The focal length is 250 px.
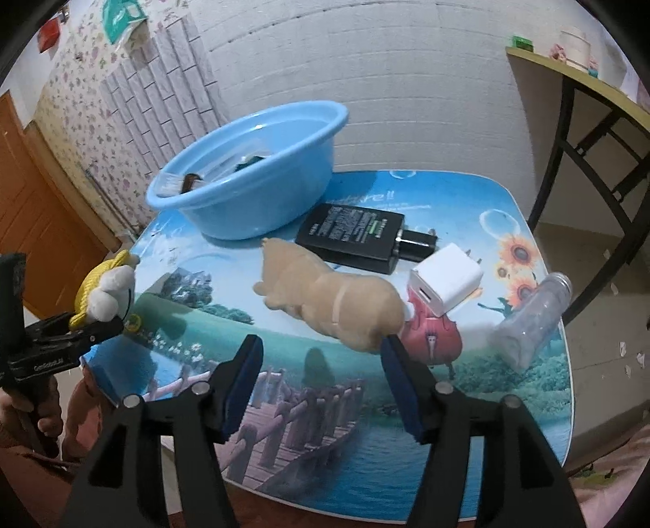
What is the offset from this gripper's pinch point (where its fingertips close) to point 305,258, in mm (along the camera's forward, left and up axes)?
(40, 13, 47)

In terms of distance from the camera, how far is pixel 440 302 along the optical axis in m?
0.154

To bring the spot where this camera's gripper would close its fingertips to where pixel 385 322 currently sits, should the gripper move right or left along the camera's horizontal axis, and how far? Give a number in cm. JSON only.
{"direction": "right", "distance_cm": 3.3}

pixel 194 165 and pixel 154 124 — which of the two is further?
pixel 154 124

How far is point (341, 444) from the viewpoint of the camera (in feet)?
0.424

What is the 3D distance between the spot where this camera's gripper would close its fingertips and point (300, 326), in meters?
0.064

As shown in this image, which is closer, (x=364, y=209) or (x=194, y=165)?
(x=364, y=209)

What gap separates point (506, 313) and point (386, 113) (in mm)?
688

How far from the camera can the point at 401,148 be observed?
27.49 inches

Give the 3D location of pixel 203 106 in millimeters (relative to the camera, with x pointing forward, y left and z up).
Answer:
(670, 425, 601)

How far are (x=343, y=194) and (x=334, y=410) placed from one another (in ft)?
0.765

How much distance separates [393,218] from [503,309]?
0.122 metres

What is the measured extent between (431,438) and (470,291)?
13.4cm

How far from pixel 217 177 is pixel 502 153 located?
0.827m

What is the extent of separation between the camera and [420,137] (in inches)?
25.47

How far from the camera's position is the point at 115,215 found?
1.020 metres

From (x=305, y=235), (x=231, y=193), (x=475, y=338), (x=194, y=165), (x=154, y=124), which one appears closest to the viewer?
(x=475, y=338)

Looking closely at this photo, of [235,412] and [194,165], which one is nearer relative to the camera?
[235,412]

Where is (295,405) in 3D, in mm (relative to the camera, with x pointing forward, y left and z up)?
(151, 18, -89)

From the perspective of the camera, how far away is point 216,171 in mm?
279

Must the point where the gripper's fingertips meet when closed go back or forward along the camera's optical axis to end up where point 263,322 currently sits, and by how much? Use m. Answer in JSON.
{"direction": "forward", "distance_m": 0.070}

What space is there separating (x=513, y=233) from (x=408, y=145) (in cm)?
61.4

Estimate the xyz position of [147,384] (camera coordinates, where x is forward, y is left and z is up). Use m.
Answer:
(0.180, 0.169, -0.106)

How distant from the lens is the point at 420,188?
0.879ft

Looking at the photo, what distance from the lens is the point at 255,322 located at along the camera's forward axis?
0.201 metres

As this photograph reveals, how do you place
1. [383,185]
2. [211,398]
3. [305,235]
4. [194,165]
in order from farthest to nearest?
[194,165], [383,185], [305,235], [211,398]

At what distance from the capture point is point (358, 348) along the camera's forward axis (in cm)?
14.5
